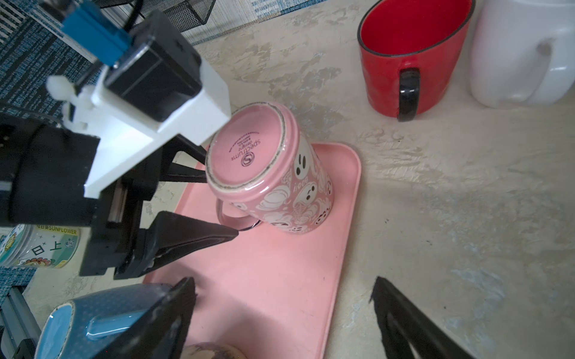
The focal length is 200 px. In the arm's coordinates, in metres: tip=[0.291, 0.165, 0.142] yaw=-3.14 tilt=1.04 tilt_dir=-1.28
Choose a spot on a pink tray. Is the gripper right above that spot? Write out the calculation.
Pink tray: at (266, 277)
Going straight down, the gripper lands at: (337, 294)
Gap right in the image ≈ -0.079 m
Gap up in the image ≈ 0.016 m
Image right, in the arm's axes = (cos(yaw), sin(yaw)) = (cos(-3.14), sin(-3.14)) = (-1.000, -0.002)
Image up, in the arm's axes = (-sin(yaw), cos(yaw)) = (0.002, -1.000)
Move = gap right × image right + gap up × image up = -0.079 × (-1.000, -0.002) + 0.016 × (0.002, -1.000) = (0.079, -0.016) m
Target = tip + move = (0.291, 0.165) + (0.079, -0.016) = (0.370, 0.149) m
Length of the move = √(0.079² + (-0.016)²) = 0.081 m
Lined up (within 0.02 m)? 0.081 ≥ 0.02, so no
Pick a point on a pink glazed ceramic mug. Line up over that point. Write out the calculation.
Pink glazed ceramic mug: at (266, 175)
Going straight down, the gripper lands at: (337, 294)
Gap right in the image ≈ -0.014 m
Gap up in the image ≈ 0.065 m
Image right, in the arm's axes = (cos(yaw), sin(yaw)) = (cos(-3.14), sin(-3.14)) = (-1.000, -0.002)
Image up, in the arm's axes = (-sin(yaw), cos(yaw)) = (0.002, -1.000)
Move = gap right × image right + gap up × image up = -0.014 × (-1.000, -0.002) + 0.065 × (0.002, -1.000) = (0.014, -0.065) m
Target = tip + move = (0.291, 0.165) + (0.014, -0.065) = (0.305, 0.100) m
Length of the move = √(0.014² + (-0.065)²) = 0.066 m
Already lined up (within 0.02 m)? 0.066 ≥ 0.02, so no
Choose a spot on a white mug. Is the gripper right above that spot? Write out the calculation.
White mug: at (524, 39)
Going straight down, the gripper lands at: (337, 294)
Gap right in the image ≈ 0.161 m
Gap up in the image ≈ 0.139 m
Image right, in the arm's axes = (cos(yaw), sin(yaw)) = (cos(-3.14), sin(-3.14)) = (-1.000, -0.002)
Image up, in the arm's axes = (-sin(yaw), cos(yaw)) = (0.002, -1.000)
Move = gap right × image right + gap up × image up = 0.161 × (-1.000, -0.002) + 0.139 × (0.002, -1.000) = (-0.161, -0.139) m
Target = tip + move = (0.291, 0.165) + (-0.161, -0.139) = (0.130, 0.026) m
Length of the move = √((-0.161)² + (-0.139)²) = 0.213 m
Lined up (within 0.02 m)? 0.213 ≥ 0.02, so no
